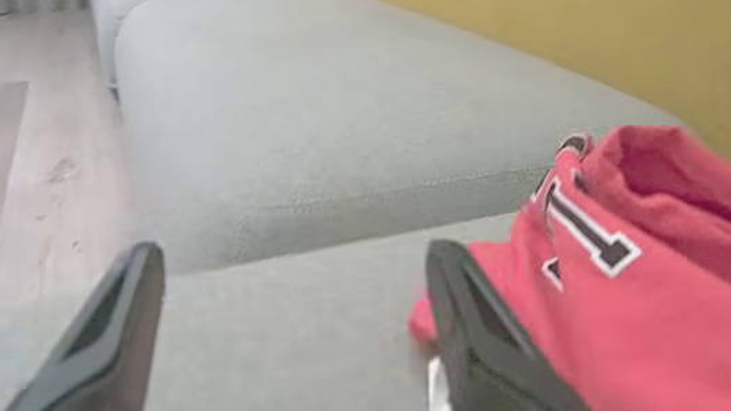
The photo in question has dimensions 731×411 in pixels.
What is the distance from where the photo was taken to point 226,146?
64.5 centimetres

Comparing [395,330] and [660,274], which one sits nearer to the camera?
[660,274]

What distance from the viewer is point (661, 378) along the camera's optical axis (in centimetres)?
19.9

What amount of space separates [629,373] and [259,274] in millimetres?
234

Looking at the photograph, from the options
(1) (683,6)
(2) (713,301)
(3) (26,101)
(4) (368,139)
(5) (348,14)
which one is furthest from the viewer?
(3) (26,101)

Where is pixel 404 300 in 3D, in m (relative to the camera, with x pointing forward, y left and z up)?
(0.356, -0.020, -0.050)

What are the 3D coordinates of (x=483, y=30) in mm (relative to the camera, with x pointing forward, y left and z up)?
(1190, -201, 301)

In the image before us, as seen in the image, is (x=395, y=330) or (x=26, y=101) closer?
(x=395, y=330)

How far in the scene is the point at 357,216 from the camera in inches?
23.09

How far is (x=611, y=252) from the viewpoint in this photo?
0.760ft

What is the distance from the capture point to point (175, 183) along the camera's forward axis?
648mm

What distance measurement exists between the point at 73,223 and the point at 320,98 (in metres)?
0.702

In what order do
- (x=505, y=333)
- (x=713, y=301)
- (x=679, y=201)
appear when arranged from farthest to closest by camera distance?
(x=679, y=201) > (x=713, y=301) > (x=505, y=333)

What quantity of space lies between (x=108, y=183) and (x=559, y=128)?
0.988m

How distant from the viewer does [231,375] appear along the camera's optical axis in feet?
0.966

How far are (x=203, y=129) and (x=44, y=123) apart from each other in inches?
47.84

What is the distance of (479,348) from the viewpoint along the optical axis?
0.087 m

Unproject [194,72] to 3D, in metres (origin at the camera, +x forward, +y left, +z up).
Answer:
(0.861, 0.222, 0.174)

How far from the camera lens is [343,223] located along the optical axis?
581 millimetres

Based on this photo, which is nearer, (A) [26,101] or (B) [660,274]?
(B) [660,274]

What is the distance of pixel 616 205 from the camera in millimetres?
245

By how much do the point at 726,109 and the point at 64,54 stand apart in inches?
87.15

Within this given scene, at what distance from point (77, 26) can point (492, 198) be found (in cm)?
265.9
